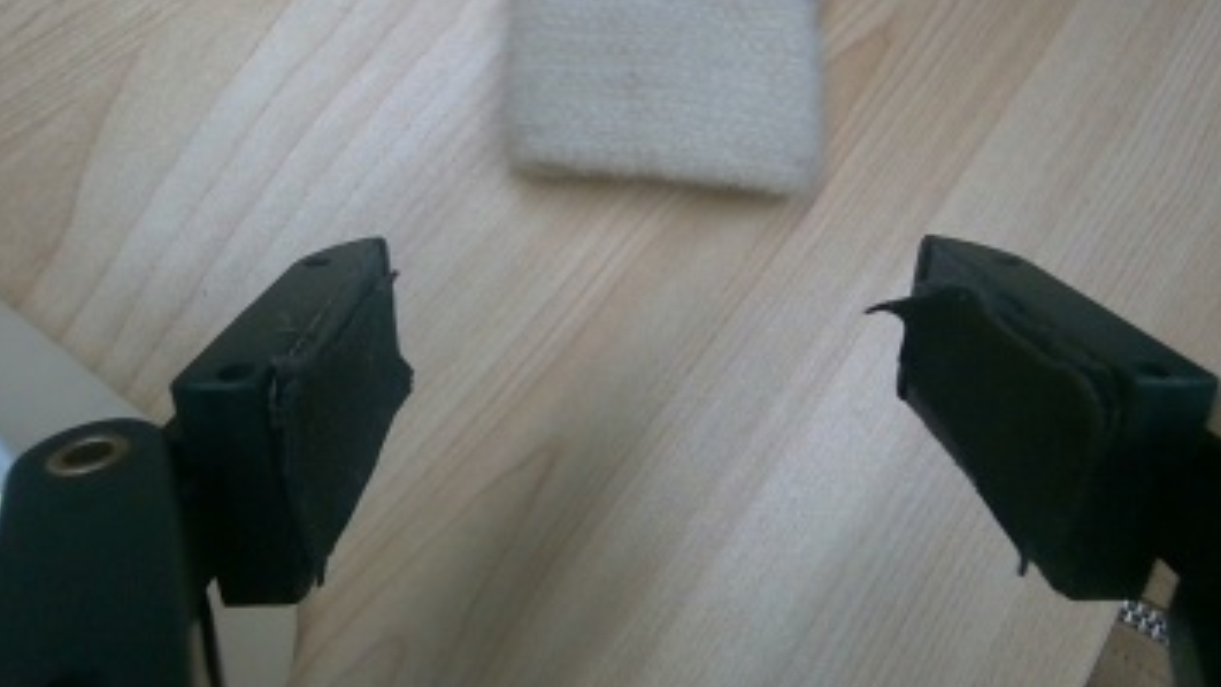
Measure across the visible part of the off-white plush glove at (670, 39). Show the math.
Actual size ≈ 7.5 cm
Endpoints: (512, 39), (815, 39)
Size in the image = 815 - 512 = 303 px
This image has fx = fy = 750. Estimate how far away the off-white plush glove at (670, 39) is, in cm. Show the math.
Distance = focal length × actual size / size in the image = 750 × 7.5 / 303 = 18.6 cm
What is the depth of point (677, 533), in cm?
16.1
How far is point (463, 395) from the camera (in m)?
0.164
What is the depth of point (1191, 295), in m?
0.194
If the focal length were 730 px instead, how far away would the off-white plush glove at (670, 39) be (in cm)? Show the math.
Distance = focal length × actual size / size in the image = 730 × 7.5 / 303 = 18.1 cm
